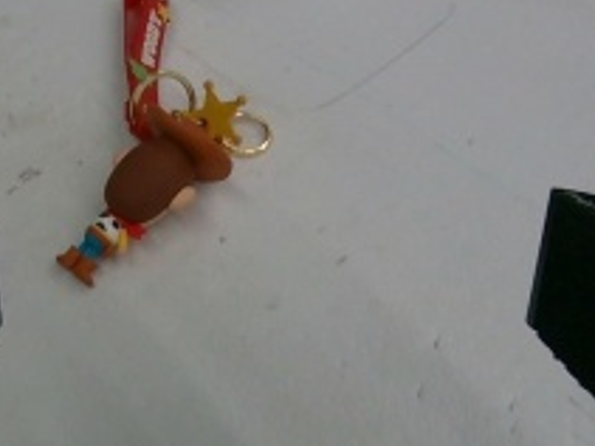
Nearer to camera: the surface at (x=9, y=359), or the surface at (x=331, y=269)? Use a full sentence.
Weighing the surface at (x=9, y=359) against the surface at (x=331, y=269) for camera distance, the nearer is the surface at (x=9, y=359).
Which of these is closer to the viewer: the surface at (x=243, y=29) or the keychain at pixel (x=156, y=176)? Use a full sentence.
Between the surface at (x=243, y=29) and the keychain at pixel (x=156, y=176), the one more in the foreground is the keychain at pixel (x=156, y=176).
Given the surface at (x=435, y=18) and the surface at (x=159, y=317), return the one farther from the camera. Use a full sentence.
Measured from the camera, the farther of the surface at (x=435, y=18) and the surface at (x=159, y=317) is the surface at (x=435, y=18).
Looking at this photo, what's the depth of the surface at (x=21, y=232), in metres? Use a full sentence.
The photo places the surface at (x=21, y=232) at a depth of 0.214m.
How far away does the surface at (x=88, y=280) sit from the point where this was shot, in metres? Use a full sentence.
The distance from the camera to the surface at (x=88, y=280) is 0.205m.
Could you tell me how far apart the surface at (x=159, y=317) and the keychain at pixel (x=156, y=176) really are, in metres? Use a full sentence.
From the surface at (x=159, y=317) to the keychain at pixel (x=156, y=176) it is 0.049m.
